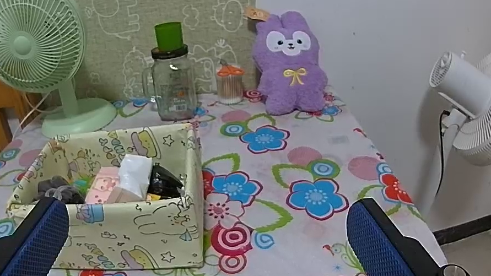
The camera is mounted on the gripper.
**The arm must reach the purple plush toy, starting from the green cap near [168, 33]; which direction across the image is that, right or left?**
right

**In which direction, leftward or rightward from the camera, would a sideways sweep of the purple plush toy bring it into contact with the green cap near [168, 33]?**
leftward

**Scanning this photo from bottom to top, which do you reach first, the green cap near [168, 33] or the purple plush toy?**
the purple plush toy

